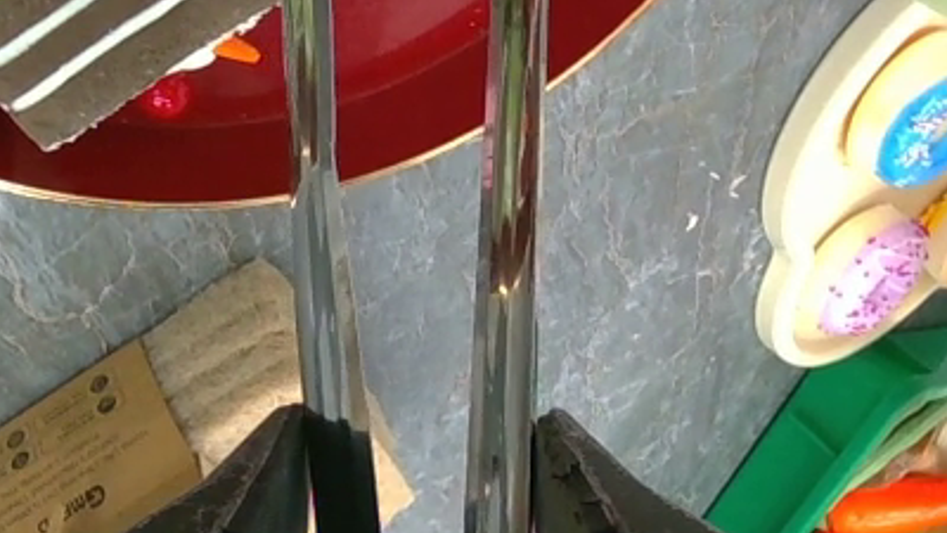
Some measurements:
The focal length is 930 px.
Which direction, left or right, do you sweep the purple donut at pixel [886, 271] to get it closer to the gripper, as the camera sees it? Left.
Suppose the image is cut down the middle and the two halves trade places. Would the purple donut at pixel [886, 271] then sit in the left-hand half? Yes.
